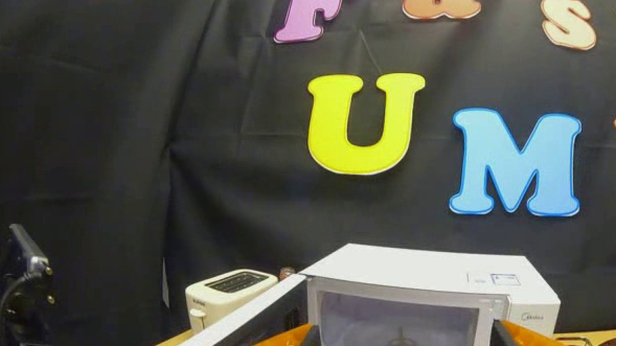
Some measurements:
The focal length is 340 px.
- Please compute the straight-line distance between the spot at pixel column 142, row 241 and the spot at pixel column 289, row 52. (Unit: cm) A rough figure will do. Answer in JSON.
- {"result_cm": 83}
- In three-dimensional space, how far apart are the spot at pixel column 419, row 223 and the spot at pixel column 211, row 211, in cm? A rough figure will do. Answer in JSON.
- {"result_cm": 62}
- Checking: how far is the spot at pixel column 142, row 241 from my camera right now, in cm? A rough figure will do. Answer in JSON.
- {"result_cm": 101}
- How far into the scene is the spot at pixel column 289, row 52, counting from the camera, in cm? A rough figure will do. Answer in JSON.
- {"result_cm": 100}
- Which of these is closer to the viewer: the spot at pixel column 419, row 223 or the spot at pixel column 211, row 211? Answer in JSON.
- {"result": "spot at pixel column 419, row 223"}
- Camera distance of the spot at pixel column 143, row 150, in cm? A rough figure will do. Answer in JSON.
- {"result_cm": 105}
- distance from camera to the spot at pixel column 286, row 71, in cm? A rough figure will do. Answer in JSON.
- {"result_cm": 100}
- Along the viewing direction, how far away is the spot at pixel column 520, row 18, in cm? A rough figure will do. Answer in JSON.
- {"result_cm": 74}
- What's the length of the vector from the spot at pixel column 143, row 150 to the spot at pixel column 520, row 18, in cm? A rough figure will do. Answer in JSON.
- {"result_cm": 127}
